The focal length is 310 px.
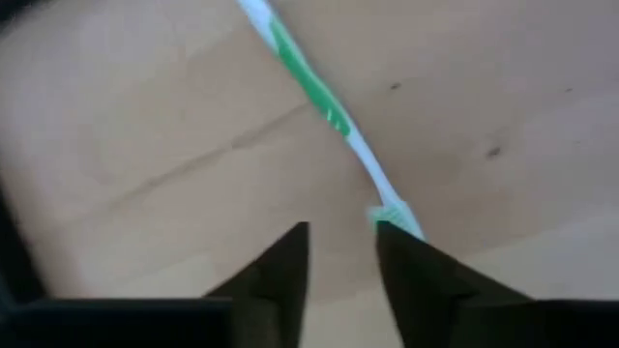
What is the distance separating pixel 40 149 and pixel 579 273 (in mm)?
298

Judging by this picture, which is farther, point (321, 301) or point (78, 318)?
point (321, 301)

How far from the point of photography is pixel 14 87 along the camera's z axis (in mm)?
190

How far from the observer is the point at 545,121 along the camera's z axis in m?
0.132

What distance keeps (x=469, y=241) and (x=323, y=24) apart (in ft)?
0.401

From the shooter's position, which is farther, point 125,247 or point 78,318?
point 125,247

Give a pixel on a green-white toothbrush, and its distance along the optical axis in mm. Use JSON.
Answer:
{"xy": [324, 111], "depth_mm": 152}

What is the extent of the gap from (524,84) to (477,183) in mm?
46

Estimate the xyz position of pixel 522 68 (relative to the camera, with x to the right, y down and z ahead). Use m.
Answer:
(0.089, -0.046, 0.132)

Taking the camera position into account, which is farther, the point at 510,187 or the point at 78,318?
the point at 510,187

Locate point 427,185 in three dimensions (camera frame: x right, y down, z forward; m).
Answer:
(0.054, 0.004, 0.146)

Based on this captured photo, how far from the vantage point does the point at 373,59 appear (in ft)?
0.473

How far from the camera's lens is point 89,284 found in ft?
0.645

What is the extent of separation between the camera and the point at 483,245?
144 mm

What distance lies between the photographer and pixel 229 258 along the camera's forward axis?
0.173 m

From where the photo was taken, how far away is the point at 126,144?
178mm

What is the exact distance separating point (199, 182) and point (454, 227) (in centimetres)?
13.2

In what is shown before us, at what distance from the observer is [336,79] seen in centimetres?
14.9
